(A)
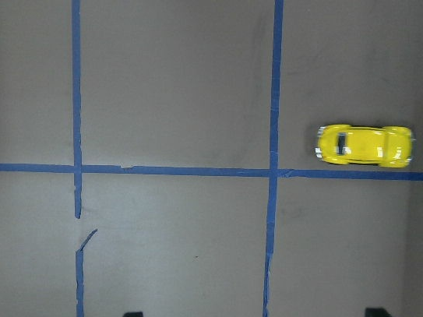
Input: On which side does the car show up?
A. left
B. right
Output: B.
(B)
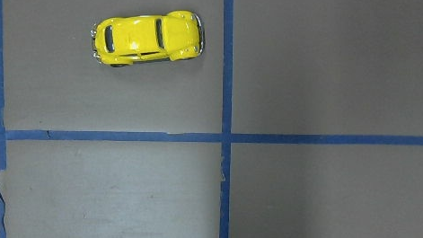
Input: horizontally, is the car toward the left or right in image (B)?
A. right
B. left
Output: B.
